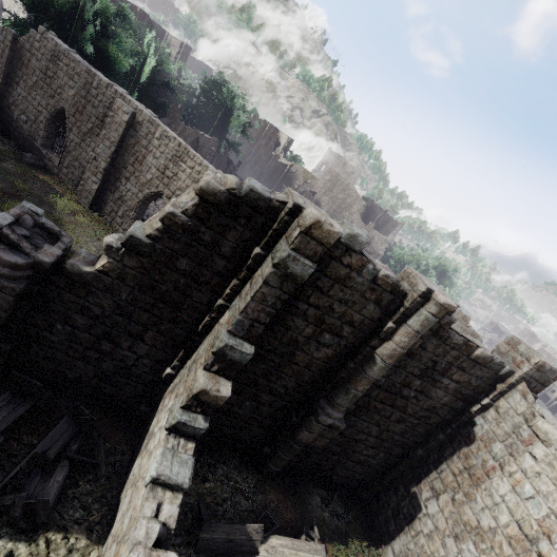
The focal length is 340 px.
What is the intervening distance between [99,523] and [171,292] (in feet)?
17.8

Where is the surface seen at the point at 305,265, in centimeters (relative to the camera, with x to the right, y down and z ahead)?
(57, -29, 720)

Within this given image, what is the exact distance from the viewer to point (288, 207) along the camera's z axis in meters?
7.56

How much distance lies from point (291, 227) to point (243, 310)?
7.10 feet

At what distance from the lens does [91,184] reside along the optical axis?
19.5 metres

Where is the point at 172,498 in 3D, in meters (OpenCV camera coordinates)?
(-2.15, 4.45, 6.80)

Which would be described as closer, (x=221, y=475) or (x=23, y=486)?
(x=23, y=486)

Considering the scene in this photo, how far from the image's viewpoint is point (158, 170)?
18.2 metres

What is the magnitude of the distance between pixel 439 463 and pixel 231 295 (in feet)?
31.1

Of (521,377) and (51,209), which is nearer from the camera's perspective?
(521,377)

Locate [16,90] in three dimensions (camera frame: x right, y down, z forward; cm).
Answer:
(-1617, -1163, 2096)

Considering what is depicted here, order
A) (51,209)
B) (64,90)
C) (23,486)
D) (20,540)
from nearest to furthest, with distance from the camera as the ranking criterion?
(20,540), (23,486), (51,209), (64,90)

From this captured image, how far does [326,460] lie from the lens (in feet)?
40.2

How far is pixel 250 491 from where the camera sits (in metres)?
10.7

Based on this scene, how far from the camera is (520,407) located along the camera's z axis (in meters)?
10.4

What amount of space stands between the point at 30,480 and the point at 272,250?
24.0 ft

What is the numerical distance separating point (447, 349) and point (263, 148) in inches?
2644

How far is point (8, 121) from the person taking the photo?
21653 mm

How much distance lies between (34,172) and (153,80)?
2137 cm

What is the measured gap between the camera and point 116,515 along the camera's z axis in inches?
298

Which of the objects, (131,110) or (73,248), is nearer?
(73,248)

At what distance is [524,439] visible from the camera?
9860 mm

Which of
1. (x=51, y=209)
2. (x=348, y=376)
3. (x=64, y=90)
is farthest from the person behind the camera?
(x=64, y=90)
